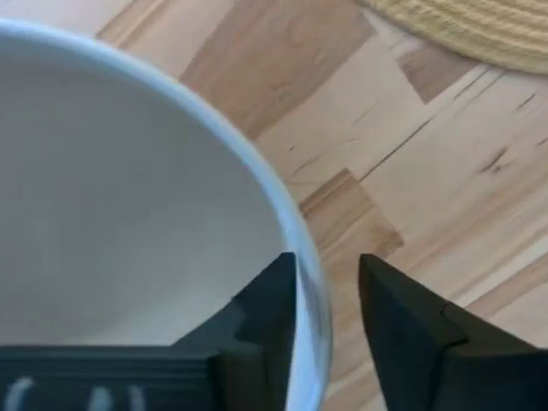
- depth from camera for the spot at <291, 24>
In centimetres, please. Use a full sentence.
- In camera coordinates, the spot at <291, 24> has a depth of 13.9 centimeters.
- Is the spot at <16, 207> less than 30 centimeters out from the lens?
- Yes
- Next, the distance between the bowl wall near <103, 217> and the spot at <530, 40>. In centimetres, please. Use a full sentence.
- The direct distance between the bowl wall near <103, 217> and the spot at <530, 40> works out to 18.3 centimeters.
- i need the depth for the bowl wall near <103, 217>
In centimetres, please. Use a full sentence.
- Seen from the camera, the bowl wall near <103, 217> lies at a depth of 15.7 centimeters.
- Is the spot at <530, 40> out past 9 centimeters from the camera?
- Yes
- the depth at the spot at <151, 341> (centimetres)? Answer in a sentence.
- The camera's distance to the spot at <151, 341> comes out to 17.3 centimeters.
